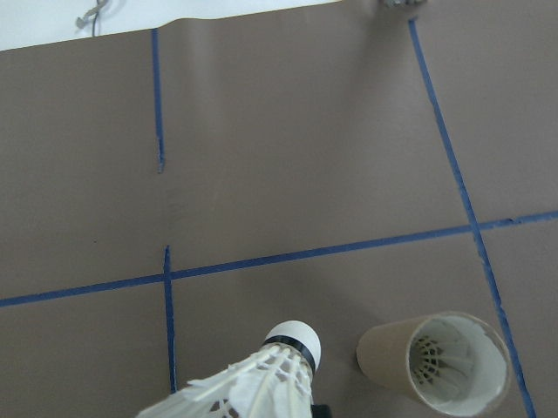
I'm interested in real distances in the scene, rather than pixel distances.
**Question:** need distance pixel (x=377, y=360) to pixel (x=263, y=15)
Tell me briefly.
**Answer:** Somewhere around 531 millimeters.

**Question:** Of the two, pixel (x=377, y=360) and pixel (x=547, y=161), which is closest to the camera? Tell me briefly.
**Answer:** Should be pixel (x=377, y=360).

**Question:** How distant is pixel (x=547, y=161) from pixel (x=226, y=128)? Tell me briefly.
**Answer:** Best guess: 435 millimeters.

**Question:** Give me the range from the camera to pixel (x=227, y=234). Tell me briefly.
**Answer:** I'd estimate 534 millimeters.

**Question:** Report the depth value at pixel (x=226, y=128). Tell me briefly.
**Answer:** Looks like 581 millimeters.

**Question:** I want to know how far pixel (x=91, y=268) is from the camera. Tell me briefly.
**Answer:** Somewhere near 528 millimeters.

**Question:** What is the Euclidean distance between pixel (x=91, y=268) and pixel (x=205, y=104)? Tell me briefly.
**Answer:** About 274 millimeters apart.

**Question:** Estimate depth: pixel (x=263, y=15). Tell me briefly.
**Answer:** It's about 638 millimeters away.

